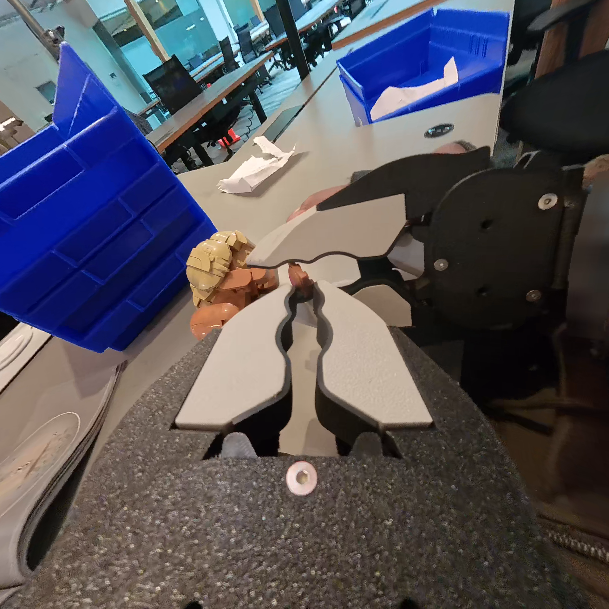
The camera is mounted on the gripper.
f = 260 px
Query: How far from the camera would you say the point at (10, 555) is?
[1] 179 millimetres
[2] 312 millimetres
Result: 1
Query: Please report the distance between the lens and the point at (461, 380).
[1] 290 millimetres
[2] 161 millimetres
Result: 2
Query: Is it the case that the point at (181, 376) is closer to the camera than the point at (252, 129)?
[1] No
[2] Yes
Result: 2
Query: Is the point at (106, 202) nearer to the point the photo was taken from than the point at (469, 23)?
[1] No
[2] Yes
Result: 2
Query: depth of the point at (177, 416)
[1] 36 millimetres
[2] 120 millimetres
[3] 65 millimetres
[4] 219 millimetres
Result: 3
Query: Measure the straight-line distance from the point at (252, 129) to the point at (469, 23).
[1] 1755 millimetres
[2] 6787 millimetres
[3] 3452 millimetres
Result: 3
